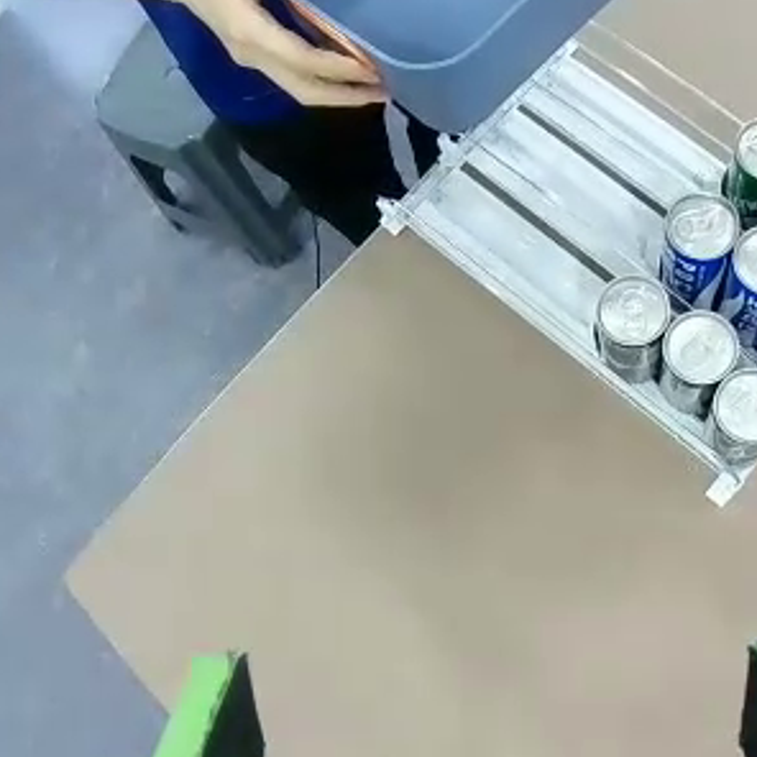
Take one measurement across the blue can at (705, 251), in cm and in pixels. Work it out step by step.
Physical size ≈ 4.4 cm
Endpoints: (665, 246), (728, 254)
Apparent size = √((728 - 665)² + (254 - 246)²) = 64 px
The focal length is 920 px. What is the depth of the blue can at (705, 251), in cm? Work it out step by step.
Depth = focal length × physical size / apparent size = 920 × 4.4 / 64 = 63.3 cm
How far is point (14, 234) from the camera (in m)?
1.863
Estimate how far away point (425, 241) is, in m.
0.786
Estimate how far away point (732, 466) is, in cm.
68.9
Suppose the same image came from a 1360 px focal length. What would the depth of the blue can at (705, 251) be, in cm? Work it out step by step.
Depth = focal length × physical size / apparent size = 1360 × 4.4 / 64 = 93.5 cm
